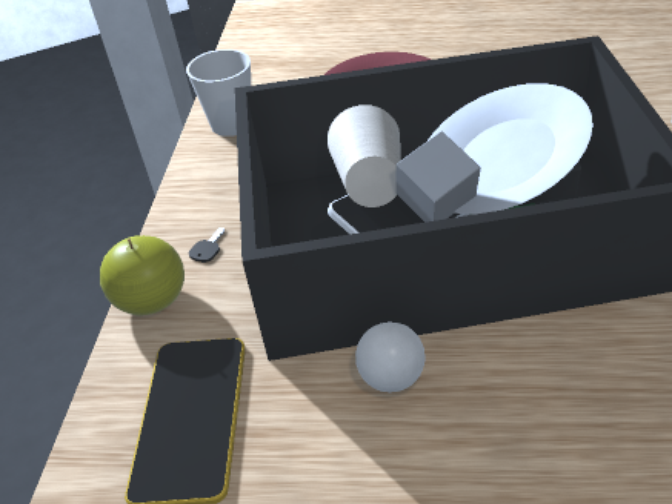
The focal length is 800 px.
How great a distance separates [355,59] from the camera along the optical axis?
1047 mm

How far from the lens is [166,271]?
0.729 metres

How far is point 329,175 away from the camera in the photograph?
88.6 cm

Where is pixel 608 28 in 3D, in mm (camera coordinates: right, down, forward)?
(369, -304, 1067)

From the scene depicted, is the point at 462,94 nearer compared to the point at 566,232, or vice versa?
the point at 566,232

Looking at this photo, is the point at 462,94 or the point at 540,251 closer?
the point at 540,251

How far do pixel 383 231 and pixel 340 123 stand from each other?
167 mm

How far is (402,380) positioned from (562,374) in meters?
0.137

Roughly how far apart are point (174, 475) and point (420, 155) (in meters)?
0.317

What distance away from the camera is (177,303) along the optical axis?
0.771 m

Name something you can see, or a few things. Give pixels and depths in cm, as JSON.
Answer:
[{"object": "cup", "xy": [220, 91], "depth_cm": 91.8}, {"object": "plate", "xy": [520, 142], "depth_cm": 72.3}, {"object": "key", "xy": [206, 248], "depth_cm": 81.9}, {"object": "block", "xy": [437, 179], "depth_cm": 65.0}]

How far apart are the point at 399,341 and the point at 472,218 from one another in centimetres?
11.3

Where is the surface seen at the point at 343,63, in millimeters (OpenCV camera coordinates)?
(10, -244, 1041)

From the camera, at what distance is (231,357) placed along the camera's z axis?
2.305 feet

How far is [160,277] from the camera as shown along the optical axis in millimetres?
724

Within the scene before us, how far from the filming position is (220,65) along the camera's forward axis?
0.969 metres

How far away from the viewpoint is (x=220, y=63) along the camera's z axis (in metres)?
0.968
